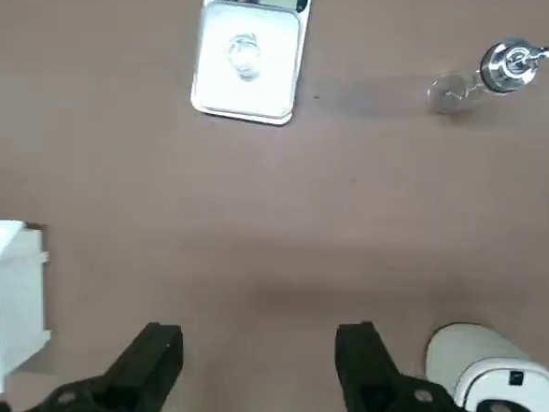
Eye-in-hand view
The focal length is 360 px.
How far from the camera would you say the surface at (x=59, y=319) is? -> 60.8 cm
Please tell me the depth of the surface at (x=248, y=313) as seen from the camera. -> 58.6 cm
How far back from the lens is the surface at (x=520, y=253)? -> 54.9 cm
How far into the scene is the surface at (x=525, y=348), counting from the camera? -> 56.5 cm
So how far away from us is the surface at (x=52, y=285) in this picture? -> 60.1 cm
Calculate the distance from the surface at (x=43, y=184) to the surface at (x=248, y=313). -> 38.7 cm
